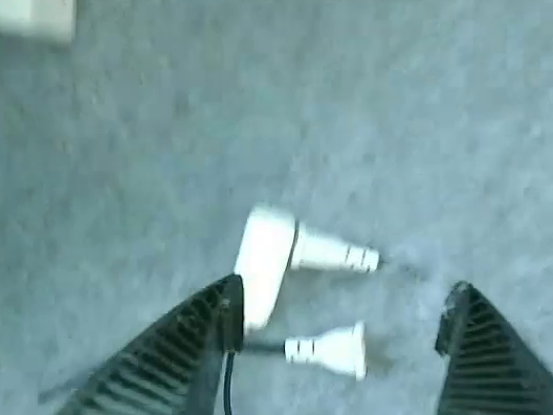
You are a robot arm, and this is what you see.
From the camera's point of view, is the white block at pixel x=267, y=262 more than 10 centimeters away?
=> yes
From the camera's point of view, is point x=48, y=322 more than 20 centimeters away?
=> yes
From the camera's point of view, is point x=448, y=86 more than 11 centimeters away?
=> yes
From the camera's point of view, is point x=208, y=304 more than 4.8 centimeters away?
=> yes
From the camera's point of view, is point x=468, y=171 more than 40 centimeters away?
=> no
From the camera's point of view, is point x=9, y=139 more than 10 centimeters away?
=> yes
